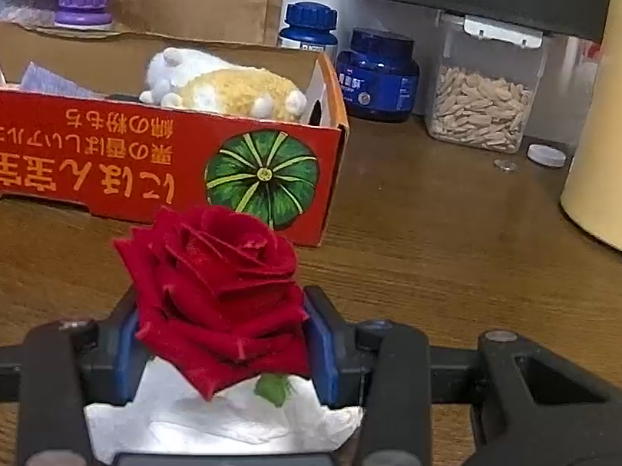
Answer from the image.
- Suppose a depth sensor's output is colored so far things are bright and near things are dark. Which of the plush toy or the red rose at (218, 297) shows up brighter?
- the plush toy
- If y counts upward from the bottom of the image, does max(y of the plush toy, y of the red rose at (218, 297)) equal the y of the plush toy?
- yes
